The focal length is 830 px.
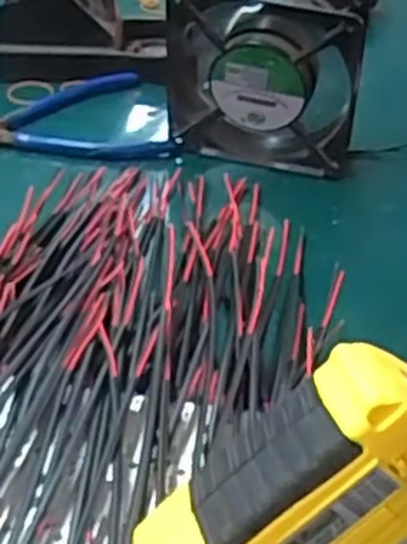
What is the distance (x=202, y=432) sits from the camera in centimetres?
35.9

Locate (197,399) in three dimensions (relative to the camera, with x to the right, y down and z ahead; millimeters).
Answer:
(-2, 55, 376)

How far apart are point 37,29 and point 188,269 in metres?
0.27

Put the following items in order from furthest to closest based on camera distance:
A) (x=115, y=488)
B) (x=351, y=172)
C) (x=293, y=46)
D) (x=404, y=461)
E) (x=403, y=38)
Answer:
(x=403, y=38) → (x=351, y=172) → (x=293, y=46) → (x=115, y=488) → (x=404, y=461)

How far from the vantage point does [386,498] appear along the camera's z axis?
206 millimetres

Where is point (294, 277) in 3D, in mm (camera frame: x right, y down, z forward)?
(50, 3, 461)

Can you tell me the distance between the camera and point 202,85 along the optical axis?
623mm

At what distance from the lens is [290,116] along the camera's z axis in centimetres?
51.5

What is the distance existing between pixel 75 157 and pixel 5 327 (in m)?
0.18

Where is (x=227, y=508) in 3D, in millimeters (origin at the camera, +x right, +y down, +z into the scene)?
(6, 55, 206)

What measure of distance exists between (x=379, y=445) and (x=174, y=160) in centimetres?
37.6

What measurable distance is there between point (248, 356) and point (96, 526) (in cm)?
9.7

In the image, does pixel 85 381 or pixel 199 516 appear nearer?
pixel 199 516

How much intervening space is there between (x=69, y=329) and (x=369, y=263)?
0.586ft

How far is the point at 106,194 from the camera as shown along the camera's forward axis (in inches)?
20.49

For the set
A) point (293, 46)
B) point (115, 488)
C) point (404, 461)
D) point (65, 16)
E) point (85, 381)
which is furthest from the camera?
point (65, 16)

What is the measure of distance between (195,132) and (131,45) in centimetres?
17.2

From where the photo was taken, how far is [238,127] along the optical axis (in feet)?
1.80

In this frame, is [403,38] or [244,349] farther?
[403,38]

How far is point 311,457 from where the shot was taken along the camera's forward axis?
19.9 cm

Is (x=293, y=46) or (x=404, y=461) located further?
(x=293, y=46)

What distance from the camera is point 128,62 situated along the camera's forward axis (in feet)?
2.04

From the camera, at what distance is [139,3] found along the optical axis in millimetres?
756
